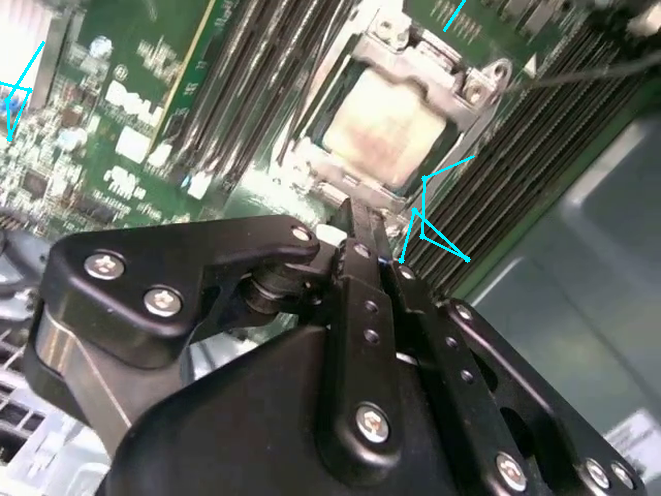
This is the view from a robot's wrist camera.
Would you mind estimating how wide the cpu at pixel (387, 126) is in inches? 1.7 inches.
